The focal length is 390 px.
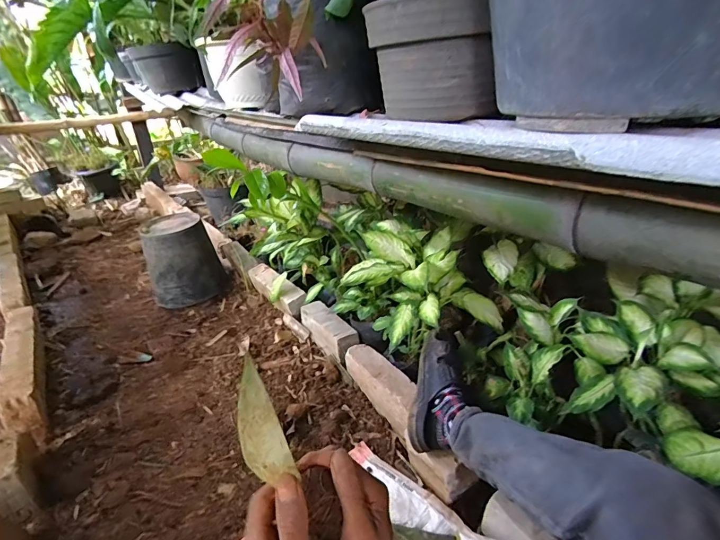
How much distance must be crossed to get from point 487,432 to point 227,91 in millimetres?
1030

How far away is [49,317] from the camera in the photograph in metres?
1.684

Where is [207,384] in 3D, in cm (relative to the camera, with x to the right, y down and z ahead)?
(-48.9, 36.6, 124.6)

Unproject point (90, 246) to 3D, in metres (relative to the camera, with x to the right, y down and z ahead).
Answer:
(-1.613, -0.141, 2.333)

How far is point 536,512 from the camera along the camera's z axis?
50.6 centimetres

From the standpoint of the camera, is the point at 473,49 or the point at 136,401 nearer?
the point at 473,49

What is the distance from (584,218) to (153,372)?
4.576 feet

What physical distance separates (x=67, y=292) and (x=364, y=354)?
1627 mm

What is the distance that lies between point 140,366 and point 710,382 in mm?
1536

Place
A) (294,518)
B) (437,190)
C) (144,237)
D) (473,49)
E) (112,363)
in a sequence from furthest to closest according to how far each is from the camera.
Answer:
(144,237) > (112,363) > (437,190) > (473,49) > (294,518)

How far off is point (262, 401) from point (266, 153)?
845 mm

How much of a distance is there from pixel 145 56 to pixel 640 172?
1.992 meters

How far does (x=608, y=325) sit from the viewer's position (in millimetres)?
749

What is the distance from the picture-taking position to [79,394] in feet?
4.054

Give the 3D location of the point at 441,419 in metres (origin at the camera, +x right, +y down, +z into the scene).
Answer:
(0.162, 0.297, 0.775)

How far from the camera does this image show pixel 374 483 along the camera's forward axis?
32.8 centimetres

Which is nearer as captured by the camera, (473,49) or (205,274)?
(473,49)

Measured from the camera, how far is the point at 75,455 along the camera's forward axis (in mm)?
1002

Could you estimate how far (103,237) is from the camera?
2.433m

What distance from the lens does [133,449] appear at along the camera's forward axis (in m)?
1.032

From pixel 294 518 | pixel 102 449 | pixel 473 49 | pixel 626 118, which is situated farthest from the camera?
pixel 102 449

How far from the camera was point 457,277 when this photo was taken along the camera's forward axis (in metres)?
1.032

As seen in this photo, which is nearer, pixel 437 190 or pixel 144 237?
pixel 437 190
